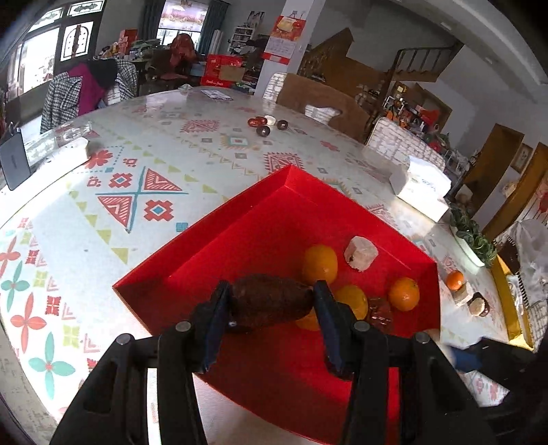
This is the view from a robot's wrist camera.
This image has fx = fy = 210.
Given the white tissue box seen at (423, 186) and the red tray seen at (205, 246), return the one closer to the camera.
The red tray.
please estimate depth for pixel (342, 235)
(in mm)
Approximately 240 mm.
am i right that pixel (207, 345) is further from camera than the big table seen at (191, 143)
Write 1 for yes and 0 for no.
0
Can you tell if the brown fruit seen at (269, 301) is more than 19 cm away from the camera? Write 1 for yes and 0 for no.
0
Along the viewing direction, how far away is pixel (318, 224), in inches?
Approximately 9.5 in.
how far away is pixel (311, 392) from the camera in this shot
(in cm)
Approximately 11.3 cm.
